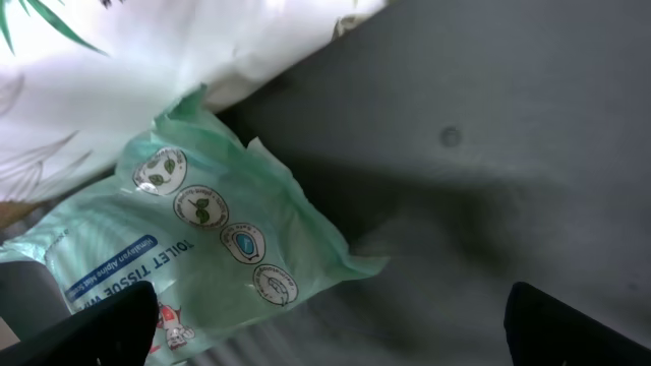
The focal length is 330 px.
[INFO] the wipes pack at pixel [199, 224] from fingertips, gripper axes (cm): left by 3.7; up by 1.8; forward by 1.2
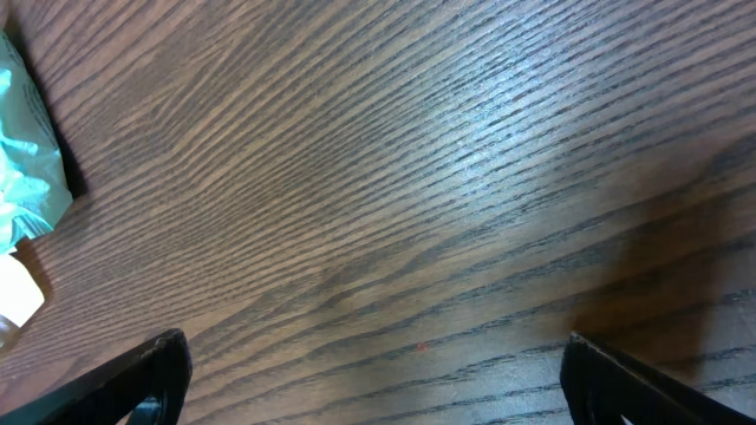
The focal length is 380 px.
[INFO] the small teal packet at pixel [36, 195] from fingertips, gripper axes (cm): left by 16.0; up by 0.4; forward by 9.2
